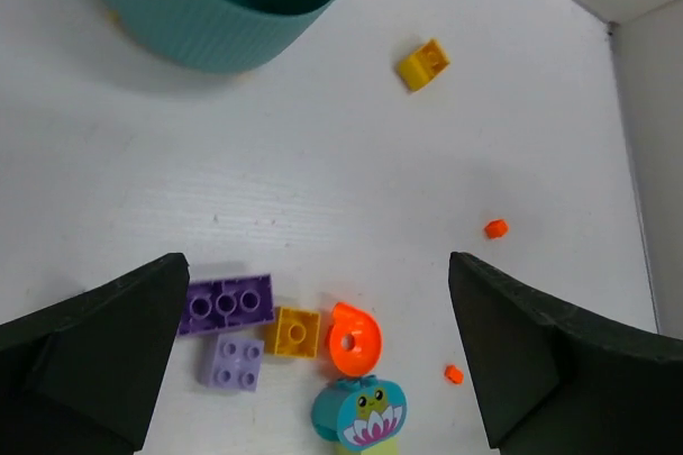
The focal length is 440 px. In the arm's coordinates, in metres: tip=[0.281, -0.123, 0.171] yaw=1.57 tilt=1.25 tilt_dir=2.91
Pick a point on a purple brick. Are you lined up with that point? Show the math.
Purple brick: pixel (228, 303)
Going straight down, the gripper lands at: (193, 297)
Offset right in the image ≈ 0.024 m
Offset up in the image ≈ -0.002 m
Image right, in the arm's axes = (cos(yaw), sin(yaw)) = (cos(1.57), sin(1.57)) = (0.001, 1.000)
Image up, in the arm's axes = (-sin(yaw), cos(yaw)) = (-1.000, 0.001)
Move = offset right * image right + offset up * image up = 0.024 * (0.001, 1.000) + (-0.002) * (-1.000, 0.001) = (0.002, 0.024) m
Goal = tip + move = (0.281, -0.123) + (0.002, 0.024) = (0.283, -0.099) m
Length of the move = sqrt(0.002^2 + 0.024^2) = 0.024 m
Lined up (within 0.02 m)? 0.024 >= 0.02, so no
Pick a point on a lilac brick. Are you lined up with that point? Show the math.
Lilac brick: pixel (233, 362)
Going straight down, the gripper lands at: (193, 297)
Offset right in the image ≈ 0.028 m
Offset up in the image ≈ -0.037 m
Image right, in the arm's axes = (cos(yaw), sin(yaw)) = (cos(1.57), sin(1.57)) = (0.001, 1.000)
Image up, in the arm's axes = (-sin(yaw), cos(yaw)) = (-1.000, 0.001)
Move = offset right * image right + offset up * image up = 0.028 * (0.001, 1.000) + (-0.037) * (-1.000, 0.001) = (0.037, 0.028) m
Goal = tip + move = (0.281, -0.123) + (0.037, 0.028) = (0.318, -0.095) m
Length of the move = sqrt(0.037^2 + 0.028^2) = 0.046 m
Lined up (within 0.02 m)? 0.046 >= 0.02, so no
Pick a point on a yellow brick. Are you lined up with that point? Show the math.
Yellow brick: pixel (294, 333)
Going straight down, the gripper lands at: (193, 297)
Offset right in the image ≈ 0.073 m
Offset up in the image ≈ -0.019 m
Image right, in the arm's axes = (cos(yaw), sin(yaw)) = (cos(1.57), sin(1.57)) = (0.001, 1.000)
Image up, in the arm's axes = (-sin(yaw), cos(yaw)) = (-1.000, 0.001)
Move = offset right * image right + offset up * image up = 0.073 * (0.001, 1.000) + (-0.019) * (-1.000, 0.001) = (0.019, 0.073) m
Goal = tip + move = (0.281, -0.123) + (0.019, 0.073) = (0.300, -0.050) m
Length of the move = sqrt(0.019^2 + 0.073^2) = 0.075 m
Lined up (within 0.02 m)? 0.075 >= 0.02, so no
